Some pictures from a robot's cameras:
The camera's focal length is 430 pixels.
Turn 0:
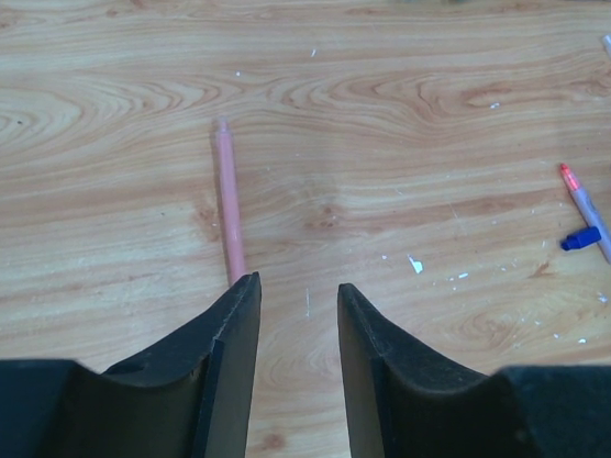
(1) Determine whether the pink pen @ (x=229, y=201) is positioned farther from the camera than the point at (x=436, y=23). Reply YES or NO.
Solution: NO
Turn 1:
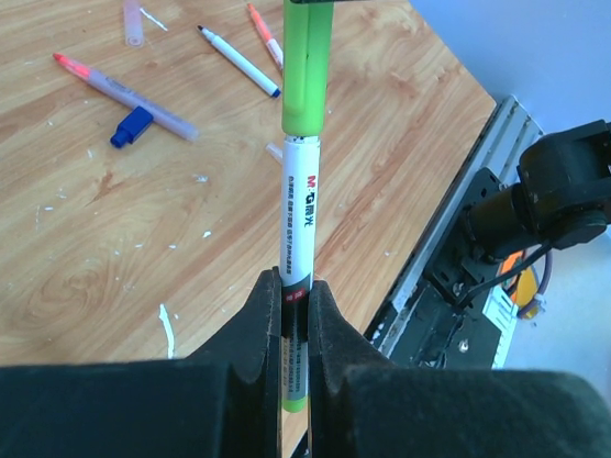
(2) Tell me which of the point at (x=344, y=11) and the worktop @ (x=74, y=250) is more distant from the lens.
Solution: the point at (x=344, y=11)
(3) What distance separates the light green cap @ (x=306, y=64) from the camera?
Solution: roughly 9.9 centimetres
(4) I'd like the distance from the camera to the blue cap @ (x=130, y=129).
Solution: roughly 28.1 centimetres
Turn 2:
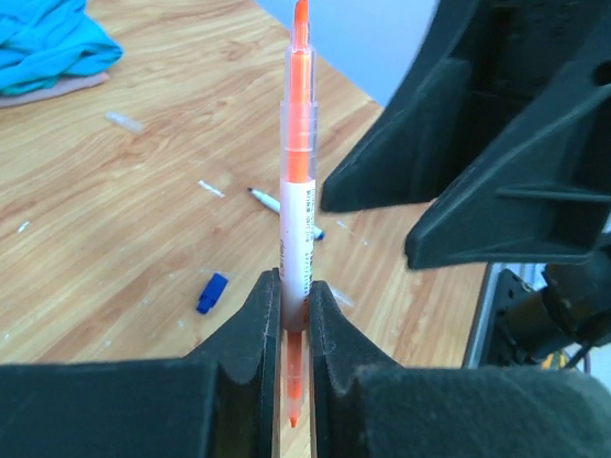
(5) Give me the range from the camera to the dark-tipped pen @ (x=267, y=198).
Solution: roughly 41.7 centimetres
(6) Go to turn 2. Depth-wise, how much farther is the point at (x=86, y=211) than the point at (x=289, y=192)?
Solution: roughly 20.6 centimetres
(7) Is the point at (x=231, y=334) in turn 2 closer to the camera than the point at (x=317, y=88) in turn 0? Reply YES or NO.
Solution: YES
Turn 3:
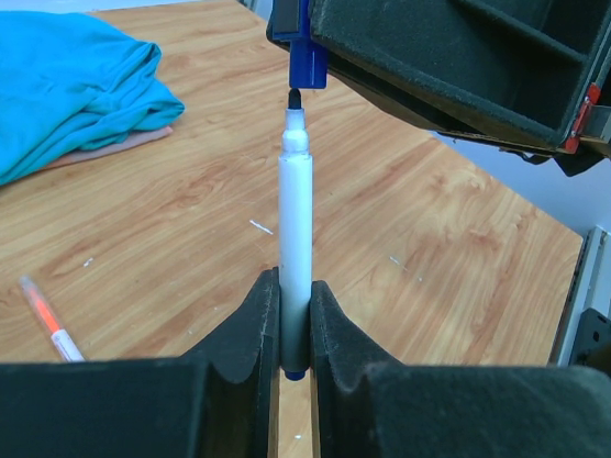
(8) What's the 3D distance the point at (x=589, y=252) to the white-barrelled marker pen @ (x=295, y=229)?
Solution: roughly 62.3 centimetres
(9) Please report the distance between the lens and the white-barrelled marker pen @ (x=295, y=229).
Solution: roughly 11.3 centimetres
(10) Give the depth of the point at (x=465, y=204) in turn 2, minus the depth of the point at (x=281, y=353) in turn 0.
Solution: -19.5 centimetres
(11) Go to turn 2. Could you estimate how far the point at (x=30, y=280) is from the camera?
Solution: roughly 27.4 centimetres
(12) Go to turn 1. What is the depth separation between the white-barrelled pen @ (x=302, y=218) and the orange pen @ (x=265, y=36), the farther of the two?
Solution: roughly 27.9 centimetres
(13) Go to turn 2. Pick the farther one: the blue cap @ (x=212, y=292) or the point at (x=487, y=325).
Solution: the point at (x=487, y=325)
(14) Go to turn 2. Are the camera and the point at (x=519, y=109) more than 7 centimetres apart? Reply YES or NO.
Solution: YES
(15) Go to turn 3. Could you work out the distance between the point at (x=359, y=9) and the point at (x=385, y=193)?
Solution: roughly 44.2 centimetres
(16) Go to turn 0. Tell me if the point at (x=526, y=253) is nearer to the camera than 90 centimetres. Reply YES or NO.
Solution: YES
